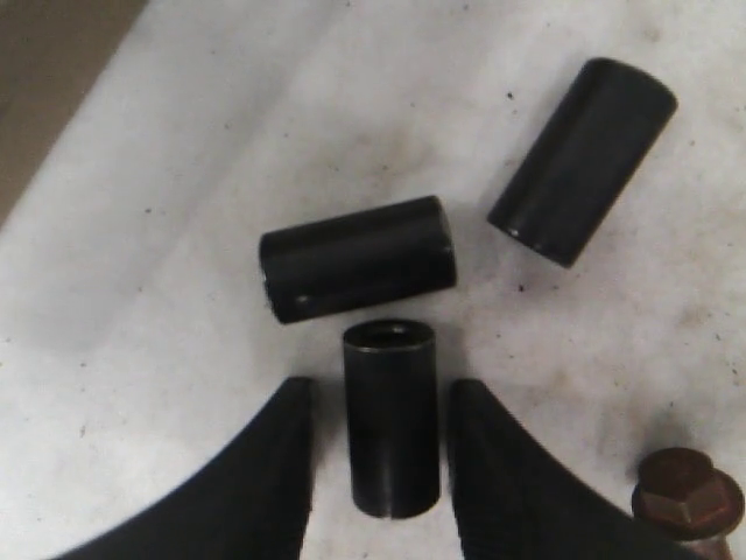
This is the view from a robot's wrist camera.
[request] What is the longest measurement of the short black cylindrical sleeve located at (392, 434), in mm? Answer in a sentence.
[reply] In real life, the short black cylindrical sleeve located at (392, 434) is about 37 mm long.
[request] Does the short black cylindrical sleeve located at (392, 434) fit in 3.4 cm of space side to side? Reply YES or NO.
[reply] YES.
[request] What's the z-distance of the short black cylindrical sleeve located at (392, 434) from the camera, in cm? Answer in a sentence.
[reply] Relative to the camera, the short black cylindrical sleeve located at (392, 434) sits at a depth of 10.7 cm.
